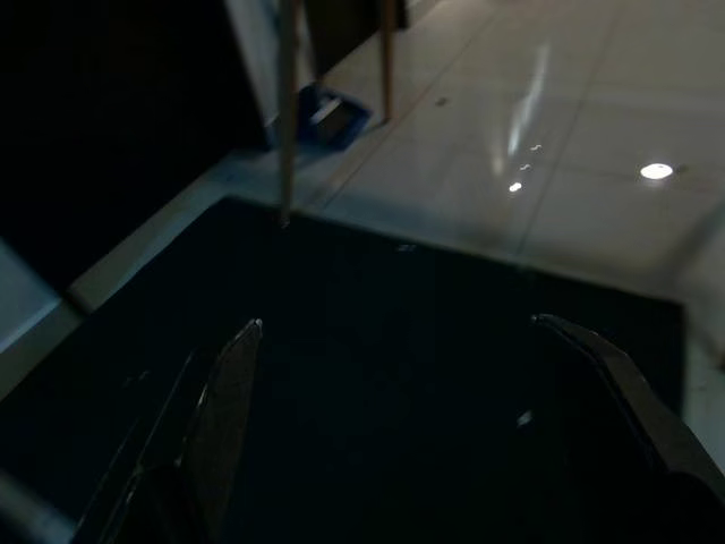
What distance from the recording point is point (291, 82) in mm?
1033

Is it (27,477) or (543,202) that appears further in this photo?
(543,202)

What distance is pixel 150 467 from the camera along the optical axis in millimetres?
66

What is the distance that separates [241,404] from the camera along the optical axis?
95mm

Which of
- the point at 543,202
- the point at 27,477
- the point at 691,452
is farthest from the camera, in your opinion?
the point at 543,202

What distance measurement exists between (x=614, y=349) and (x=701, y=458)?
2.3cm

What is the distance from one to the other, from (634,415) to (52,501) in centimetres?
109.8

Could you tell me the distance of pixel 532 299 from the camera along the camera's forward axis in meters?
1.011

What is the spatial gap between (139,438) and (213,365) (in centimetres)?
1.6

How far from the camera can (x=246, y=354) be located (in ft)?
0.331

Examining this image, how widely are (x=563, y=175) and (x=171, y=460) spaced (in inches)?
55.31

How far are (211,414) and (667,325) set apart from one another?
1.061 metres

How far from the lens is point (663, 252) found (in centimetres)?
105.7

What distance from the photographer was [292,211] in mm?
1360

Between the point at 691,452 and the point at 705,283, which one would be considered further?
the point at 705,283

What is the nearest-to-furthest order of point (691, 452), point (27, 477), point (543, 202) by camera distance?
point (691, 452)
point (27, 477)
point (543, 202)

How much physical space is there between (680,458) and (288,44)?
1.059 meters

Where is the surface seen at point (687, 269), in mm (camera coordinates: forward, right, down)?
(1014, 708, 3)

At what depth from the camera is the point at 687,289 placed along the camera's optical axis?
97.8 cm

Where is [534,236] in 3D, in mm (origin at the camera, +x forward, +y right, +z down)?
(1152, 425, -78)

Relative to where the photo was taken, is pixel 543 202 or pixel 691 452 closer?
pixel 691 452

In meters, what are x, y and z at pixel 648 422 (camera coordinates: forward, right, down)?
(0.071, 0.044, 0.024)

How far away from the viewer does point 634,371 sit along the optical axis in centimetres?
8.2
